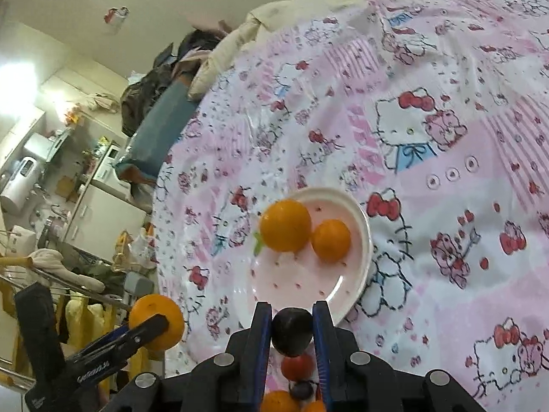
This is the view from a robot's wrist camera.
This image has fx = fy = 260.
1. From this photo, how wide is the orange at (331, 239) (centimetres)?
Around 4.5 centimeters.
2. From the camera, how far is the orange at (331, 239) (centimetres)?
Around 27.3 centimeters.
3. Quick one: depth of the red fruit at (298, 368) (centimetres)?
Around 24.4 centimeters.
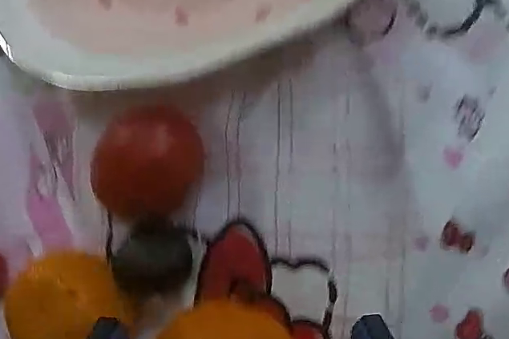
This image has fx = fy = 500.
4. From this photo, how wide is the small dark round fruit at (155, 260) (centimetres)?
Around 2.6 centimeters.
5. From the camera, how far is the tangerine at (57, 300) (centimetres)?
Around 13.6 centimeters.
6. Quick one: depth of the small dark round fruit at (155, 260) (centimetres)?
Around 14.3 centimeters.
